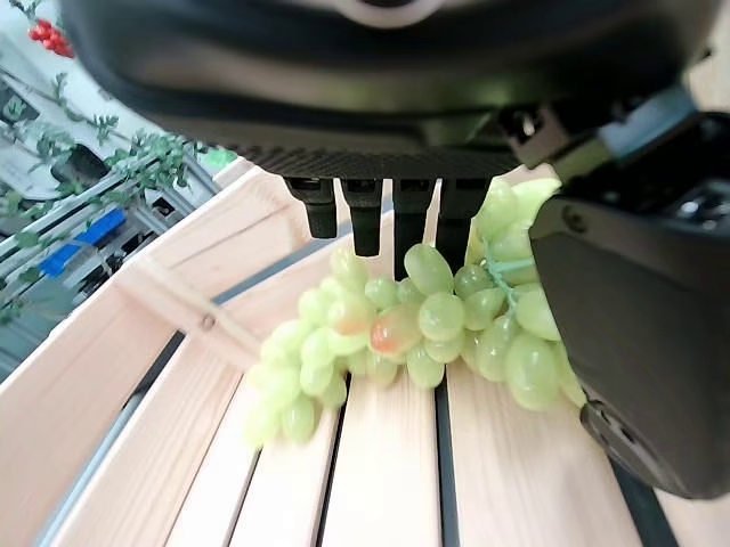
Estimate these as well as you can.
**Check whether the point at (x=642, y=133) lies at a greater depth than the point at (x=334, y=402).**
no

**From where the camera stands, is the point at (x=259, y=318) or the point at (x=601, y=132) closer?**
The point at (x=601, y=132), I think.

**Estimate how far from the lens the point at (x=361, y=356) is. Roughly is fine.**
Maybe 18 cm.

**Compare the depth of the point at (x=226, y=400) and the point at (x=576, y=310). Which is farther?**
The point at (x=226, y=400), by depth.

